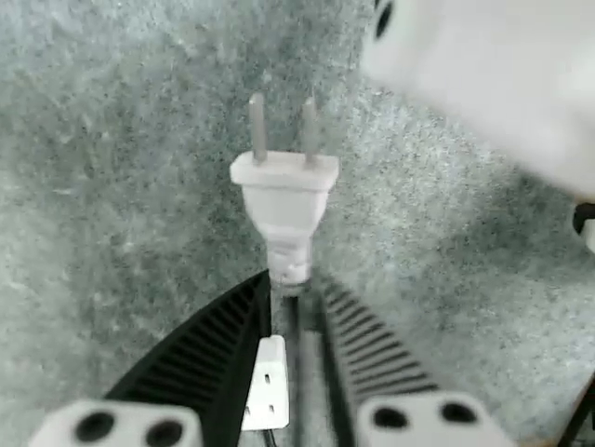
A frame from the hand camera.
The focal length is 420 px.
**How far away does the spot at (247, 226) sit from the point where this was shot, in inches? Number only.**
7.3

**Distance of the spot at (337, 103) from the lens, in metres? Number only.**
0.162

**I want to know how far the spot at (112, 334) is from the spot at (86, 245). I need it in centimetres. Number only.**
5.1

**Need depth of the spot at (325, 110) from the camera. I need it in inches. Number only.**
6.4

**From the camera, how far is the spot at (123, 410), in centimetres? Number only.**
7.3

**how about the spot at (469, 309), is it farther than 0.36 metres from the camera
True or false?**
False

